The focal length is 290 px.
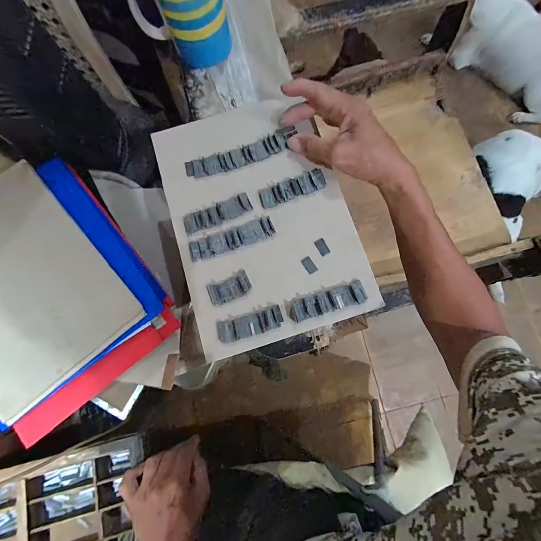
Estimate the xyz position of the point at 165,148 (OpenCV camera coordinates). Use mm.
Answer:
(-131, -156, 378)

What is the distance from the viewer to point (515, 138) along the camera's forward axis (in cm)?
80.4

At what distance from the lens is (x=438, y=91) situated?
2.623 ft

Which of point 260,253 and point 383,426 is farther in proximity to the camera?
point 383,426

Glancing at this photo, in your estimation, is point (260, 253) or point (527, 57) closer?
point (260, 253)

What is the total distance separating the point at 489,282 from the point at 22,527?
1067 millimetres

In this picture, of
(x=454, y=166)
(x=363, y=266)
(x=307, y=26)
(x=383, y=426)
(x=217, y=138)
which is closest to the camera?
(x=363, y=266)

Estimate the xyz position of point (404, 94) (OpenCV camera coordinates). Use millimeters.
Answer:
(388, -505, 806)

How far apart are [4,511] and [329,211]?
62.6cm

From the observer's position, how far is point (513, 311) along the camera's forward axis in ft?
3.222

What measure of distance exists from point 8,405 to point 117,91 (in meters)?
0.535

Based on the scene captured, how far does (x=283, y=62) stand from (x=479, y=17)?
1.087 m

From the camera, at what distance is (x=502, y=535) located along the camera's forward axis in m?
0.192

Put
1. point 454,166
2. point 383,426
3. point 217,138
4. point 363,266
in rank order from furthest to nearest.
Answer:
point 383,426 → point 454,166 → point 217,138 → point 363,266

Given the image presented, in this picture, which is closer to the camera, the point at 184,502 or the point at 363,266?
the point at 363,266

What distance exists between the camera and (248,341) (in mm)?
319

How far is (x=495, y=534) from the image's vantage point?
0.645ft

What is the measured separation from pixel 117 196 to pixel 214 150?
0.206 meters

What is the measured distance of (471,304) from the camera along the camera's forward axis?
0.322m

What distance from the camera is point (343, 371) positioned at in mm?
986

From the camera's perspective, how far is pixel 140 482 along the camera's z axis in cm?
41.7

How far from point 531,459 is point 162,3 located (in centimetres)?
55.8

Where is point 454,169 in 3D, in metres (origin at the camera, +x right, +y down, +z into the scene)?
(0.527, -0.288, 0.791)
